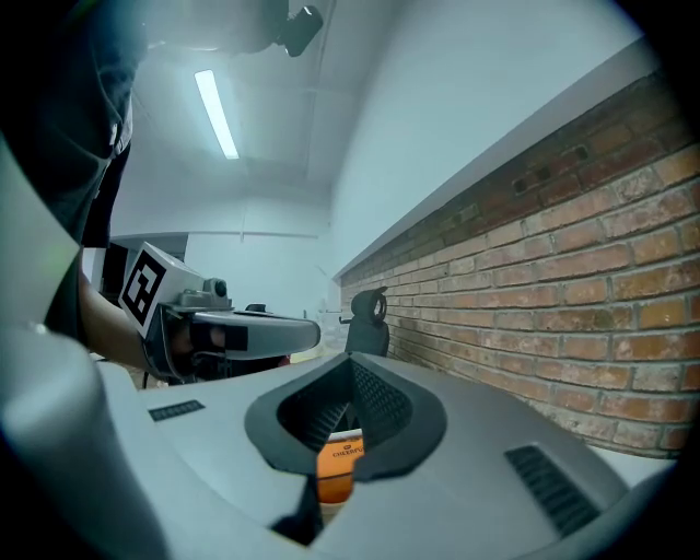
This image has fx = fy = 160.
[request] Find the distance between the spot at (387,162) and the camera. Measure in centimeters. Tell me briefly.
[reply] From the viewpoint of this photo, the spot at (387,162) is 73.4 centimeters away.
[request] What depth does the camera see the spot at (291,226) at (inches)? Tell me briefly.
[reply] The estimated depth of the spot at (291,226) from the camera is 96.5 inches.
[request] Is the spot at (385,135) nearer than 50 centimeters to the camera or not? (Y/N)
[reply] N
